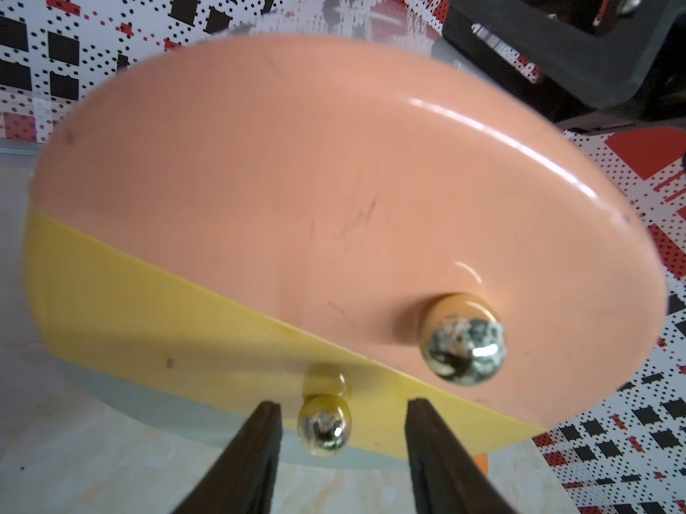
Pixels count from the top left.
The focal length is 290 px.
[INFO] the spot at 145,358 distance from lens: 9.9 cm
[INFO] how much farther the spot at 131,450 is than the spot at 390,308: 10.2 cm
[INFO] farther target (the spot at 509,312, the spot at 600,383): The spot at 600,383
[INFO] the spot at 145,358 to the spot at 600,383 straight line: 16.3 cm
[INFO] viewer distance to the spot at 36,290: 8.0 cm
[INFO] the spot at 390,308 to the spot at 509,312 dist: 3.3 cm
